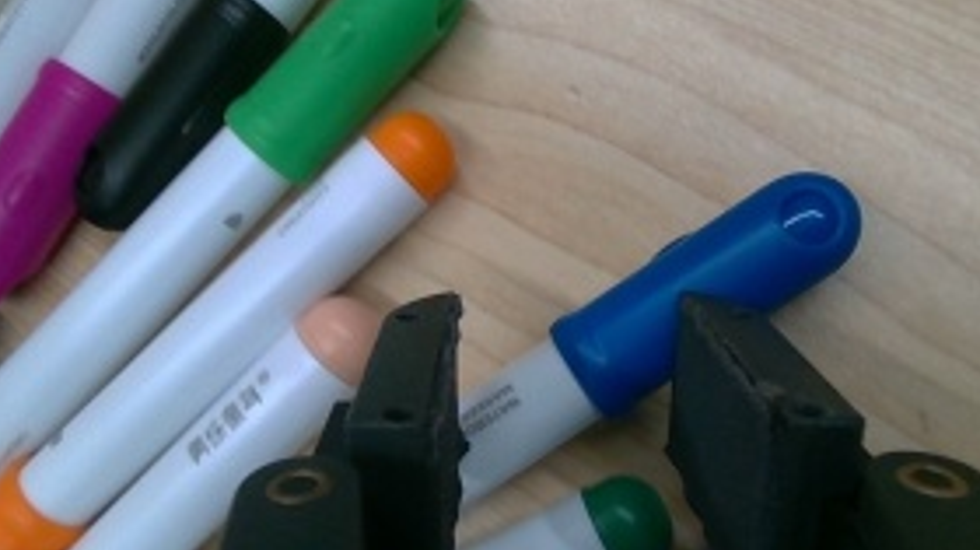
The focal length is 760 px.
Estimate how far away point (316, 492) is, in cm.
6.8
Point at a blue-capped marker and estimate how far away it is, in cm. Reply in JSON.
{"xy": [778, 239], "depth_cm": 10.7}
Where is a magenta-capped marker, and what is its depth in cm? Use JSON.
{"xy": [5, 222], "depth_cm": 13.0}
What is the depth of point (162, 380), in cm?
12.1
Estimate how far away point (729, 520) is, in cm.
7.6
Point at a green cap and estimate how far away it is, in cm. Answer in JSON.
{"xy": [386, 19], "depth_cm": 12.2}
